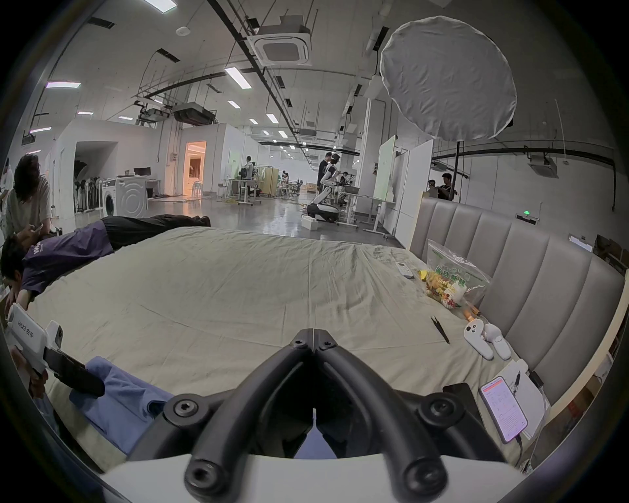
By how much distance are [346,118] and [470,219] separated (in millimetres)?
7377

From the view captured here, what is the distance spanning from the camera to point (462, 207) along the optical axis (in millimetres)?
637

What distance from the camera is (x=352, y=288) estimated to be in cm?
59.0

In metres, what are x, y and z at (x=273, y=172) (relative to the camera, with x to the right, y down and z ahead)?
(-1.559, -2.997, 6.483)

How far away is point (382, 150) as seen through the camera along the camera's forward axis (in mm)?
3942

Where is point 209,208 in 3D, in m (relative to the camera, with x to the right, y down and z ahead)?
(-2.797, -1.163, 4.370)

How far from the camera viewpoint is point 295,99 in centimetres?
576.7

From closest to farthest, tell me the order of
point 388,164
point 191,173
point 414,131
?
point 388,164, point 414,131, point 191,173

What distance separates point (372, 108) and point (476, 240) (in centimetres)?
635.9

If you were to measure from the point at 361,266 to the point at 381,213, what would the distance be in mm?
3951

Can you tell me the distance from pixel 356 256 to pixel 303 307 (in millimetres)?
478

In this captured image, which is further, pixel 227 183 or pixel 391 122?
pixel 227 183

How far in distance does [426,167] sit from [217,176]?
6.634 meters

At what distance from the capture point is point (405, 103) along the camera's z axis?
0.845 m

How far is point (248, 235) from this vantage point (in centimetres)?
95.5

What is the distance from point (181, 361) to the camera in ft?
0.783

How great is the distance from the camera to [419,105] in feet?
2.594

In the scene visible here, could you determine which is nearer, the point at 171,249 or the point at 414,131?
the point at 171,249

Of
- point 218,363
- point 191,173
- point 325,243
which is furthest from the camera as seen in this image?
point 191,173

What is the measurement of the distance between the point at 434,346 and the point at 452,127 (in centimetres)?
119.5

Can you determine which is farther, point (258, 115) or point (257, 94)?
point (258, 115)

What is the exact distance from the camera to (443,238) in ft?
2.419

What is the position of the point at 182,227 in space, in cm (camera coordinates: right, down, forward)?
(-82.9, -15.1, 97.2)
